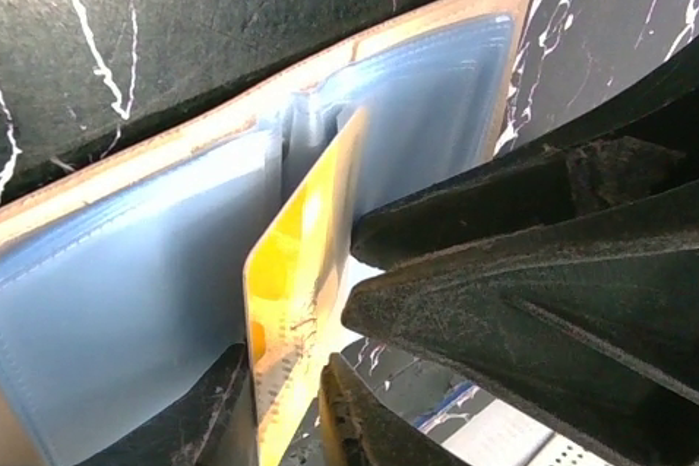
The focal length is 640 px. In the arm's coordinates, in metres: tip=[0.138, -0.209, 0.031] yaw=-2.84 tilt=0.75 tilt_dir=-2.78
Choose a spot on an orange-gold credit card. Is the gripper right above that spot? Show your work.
Orange-gold credit card: at (294, 263)
Going straight down, the gripper lands at: (284, 353)
Error right in the image ≈ 0.004 m
Error up in the image ≈ 0.028 m
Image right, in the arm's axes = (cos(yaw), sin(yaw)) = (cos(-2.84), sin(-2.84)) = (-0.955, -0.297)
Image up, in the arm's axes = (-sin(yaw), cos(yaw)) = (0.297, -0.955)
Move = error right × image right + error up × image up = 0.004 × (-0.955, -0.297) + 0.028 × (0.297, -0.955) = (0.004, -0.028) m
New position = tip + move = (0.138, -0.209) + (0.004, -0.028) = (0.142, -0.237) m
Length of the move = √(0.004² + (-0.028)²) = 0.028 m
Lined up (within 0.02 m)? 0.028 ≥ 0.02, so no
